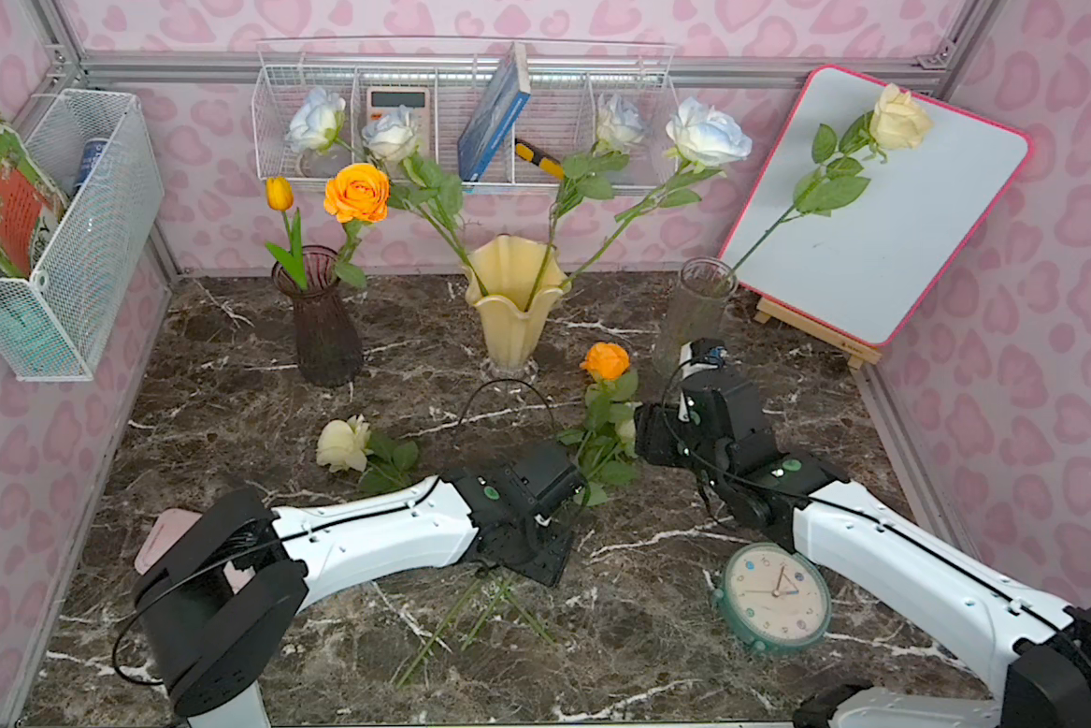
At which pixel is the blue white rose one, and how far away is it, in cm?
(316, 125), 80.5 cm
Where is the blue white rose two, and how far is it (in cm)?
(618, 124), 83.8 cm
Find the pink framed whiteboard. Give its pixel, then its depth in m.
(890, 268), 0.967 m
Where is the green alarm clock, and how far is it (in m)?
(771, 612), 0.828 m
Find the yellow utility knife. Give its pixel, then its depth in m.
(545, 164), 0.992 m
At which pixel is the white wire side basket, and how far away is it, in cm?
(54, 324), 74.5 cm
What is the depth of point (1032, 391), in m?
0.868
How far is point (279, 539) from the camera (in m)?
0.485
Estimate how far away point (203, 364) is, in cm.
111.2
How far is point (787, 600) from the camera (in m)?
0.837
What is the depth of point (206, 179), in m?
1.125
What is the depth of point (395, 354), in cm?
112.0
